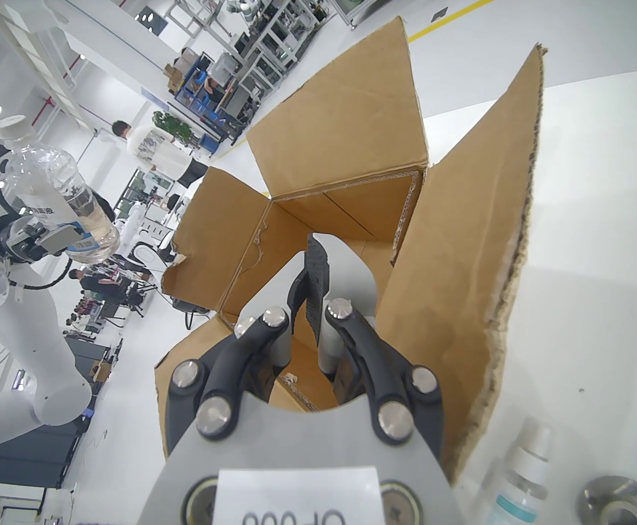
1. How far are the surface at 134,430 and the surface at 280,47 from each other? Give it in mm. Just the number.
6165
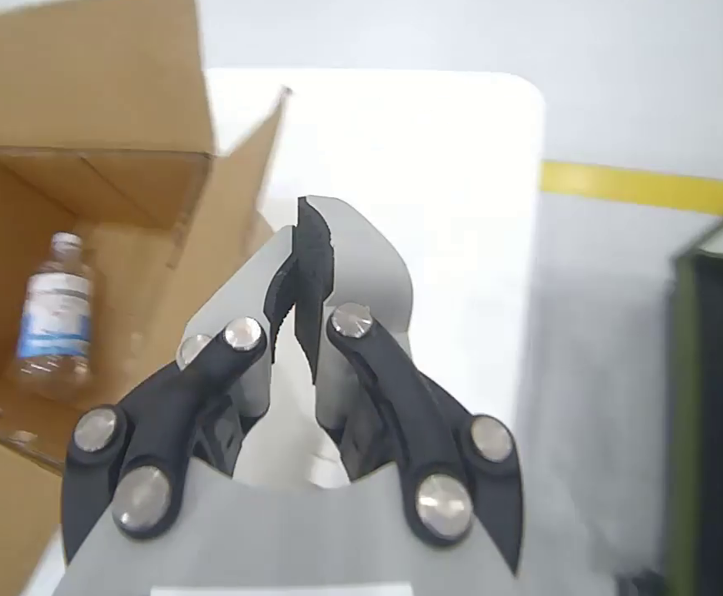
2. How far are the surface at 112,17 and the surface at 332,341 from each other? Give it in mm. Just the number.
309
